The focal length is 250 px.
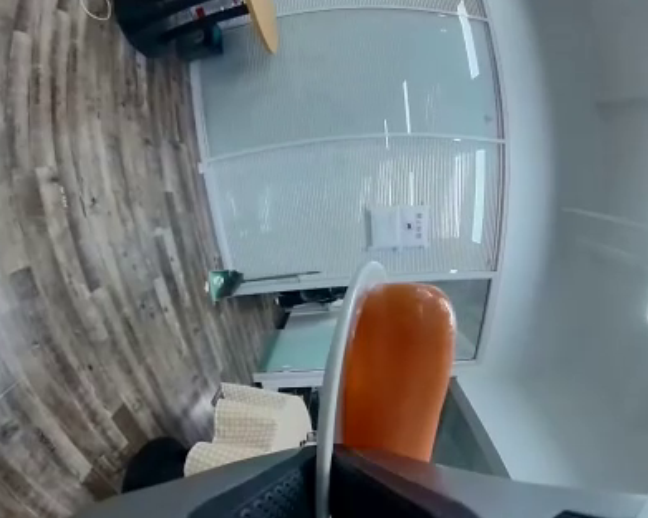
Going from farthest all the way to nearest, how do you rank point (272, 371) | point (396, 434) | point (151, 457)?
1. point (272, 371)
2. point (151, 457)
3. point (396, 434)

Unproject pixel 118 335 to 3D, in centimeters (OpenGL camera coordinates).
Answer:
(-85.5, -26.8, -83.3)

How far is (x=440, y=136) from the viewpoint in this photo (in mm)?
1676

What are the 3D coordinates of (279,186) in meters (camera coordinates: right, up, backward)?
(-0.315, 0.525, -1.809)

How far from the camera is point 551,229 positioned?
1.710 meters

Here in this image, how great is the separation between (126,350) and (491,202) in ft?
7.957

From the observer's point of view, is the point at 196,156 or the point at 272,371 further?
the point at 272,371

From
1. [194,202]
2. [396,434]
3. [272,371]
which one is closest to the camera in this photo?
[396,434]

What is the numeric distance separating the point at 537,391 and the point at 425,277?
154.7 centimetres

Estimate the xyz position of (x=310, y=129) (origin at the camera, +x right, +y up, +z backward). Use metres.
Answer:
(-0.090, 0.898, -1.719)

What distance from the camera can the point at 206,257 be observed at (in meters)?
1.687

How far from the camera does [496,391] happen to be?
1751 millimetres

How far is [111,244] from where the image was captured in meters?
0.898

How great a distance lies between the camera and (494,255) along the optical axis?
182.2 centimetres

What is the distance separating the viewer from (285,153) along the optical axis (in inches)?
69.18

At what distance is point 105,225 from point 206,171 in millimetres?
1014

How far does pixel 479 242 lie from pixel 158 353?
7.406 ft

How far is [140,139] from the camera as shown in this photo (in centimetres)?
112.6

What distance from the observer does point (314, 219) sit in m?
1.849

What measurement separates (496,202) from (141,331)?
2.407 metres

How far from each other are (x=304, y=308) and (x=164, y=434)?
9.320 feet

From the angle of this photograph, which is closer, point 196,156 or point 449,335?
point 449,335

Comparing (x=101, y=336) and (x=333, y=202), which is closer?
(x=101, y=336)
